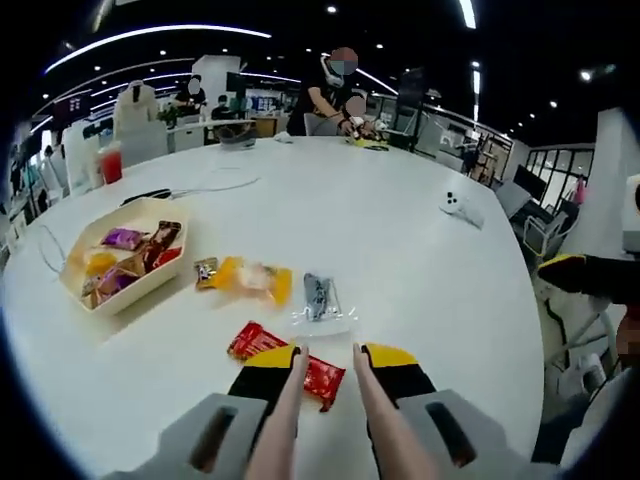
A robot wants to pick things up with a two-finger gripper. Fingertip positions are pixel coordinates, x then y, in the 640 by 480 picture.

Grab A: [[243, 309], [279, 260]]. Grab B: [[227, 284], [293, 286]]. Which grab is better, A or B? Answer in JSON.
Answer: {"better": "A", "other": "too_narrow"}

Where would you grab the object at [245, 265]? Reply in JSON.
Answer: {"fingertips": [[273, 315], [289, 265]]}

